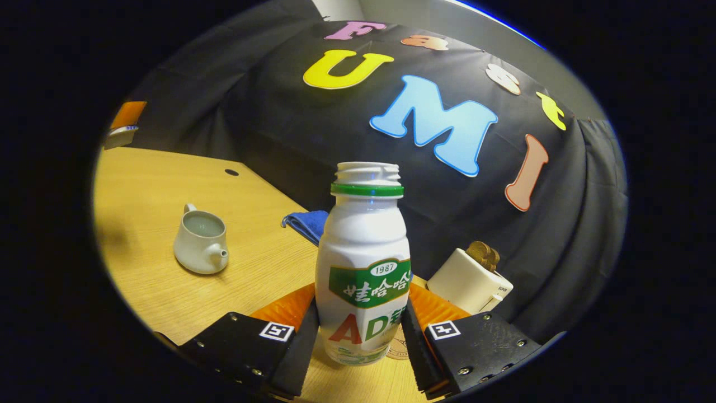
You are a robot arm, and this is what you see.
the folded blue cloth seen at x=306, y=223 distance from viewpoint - 423 millimetres.
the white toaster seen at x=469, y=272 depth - 301 millimetres.
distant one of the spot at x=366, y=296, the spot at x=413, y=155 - The spot at x=413, y=155.
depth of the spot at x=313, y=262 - 344 millimetres.
